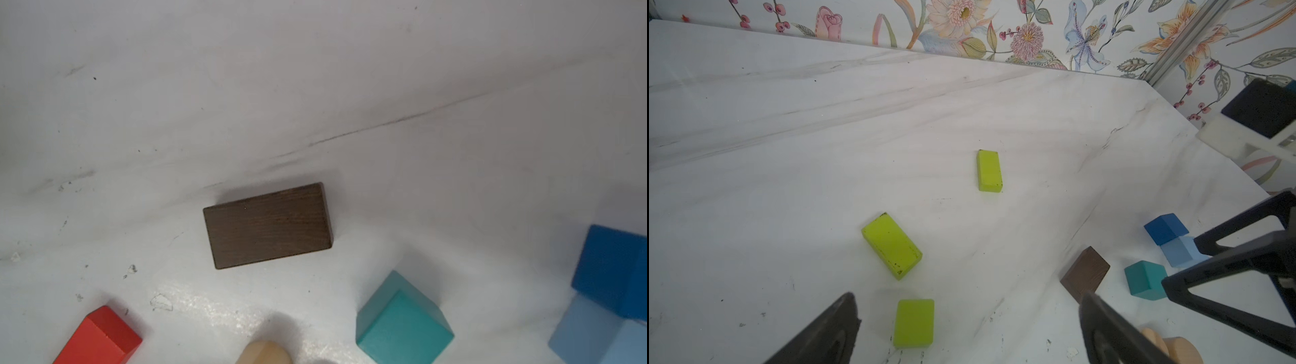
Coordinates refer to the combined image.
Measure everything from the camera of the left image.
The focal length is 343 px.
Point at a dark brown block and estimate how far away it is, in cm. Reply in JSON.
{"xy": [266, 225], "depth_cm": 16.5}
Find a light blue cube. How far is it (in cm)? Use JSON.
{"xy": [623, 357], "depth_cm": 13.3}
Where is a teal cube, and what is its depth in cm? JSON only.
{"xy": [404, 329], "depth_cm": 14.5}
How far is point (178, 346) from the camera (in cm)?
19.4
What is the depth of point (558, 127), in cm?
15.6
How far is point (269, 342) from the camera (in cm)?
18.5
